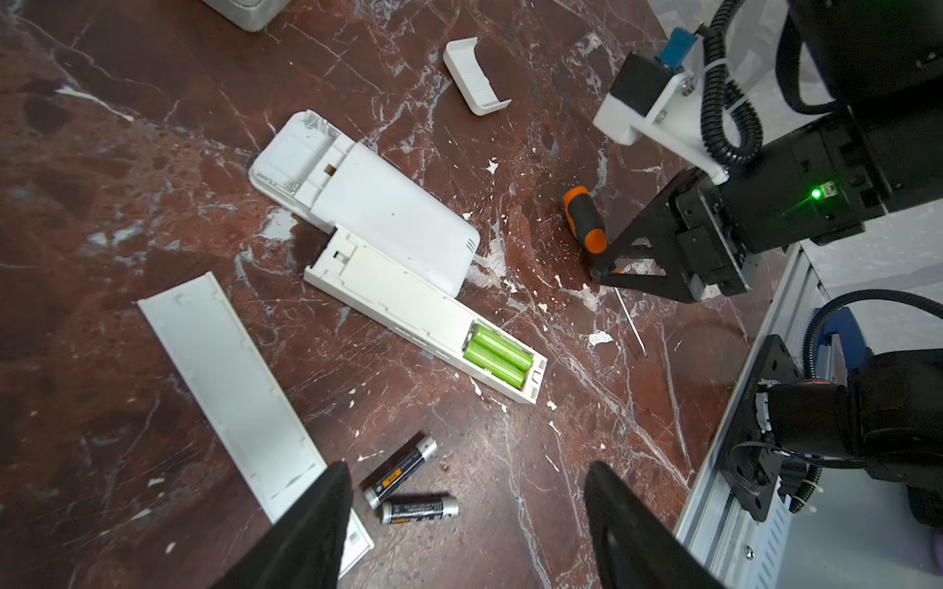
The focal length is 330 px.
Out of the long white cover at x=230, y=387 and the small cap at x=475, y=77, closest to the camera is the long white cover.
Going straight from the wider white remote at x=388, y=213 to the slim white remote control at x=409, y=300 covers 5.1 cm.
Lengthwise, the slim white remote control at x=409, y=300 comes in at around 14.9 cm.
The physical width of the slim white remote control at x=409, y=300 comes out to 3.3 cm.
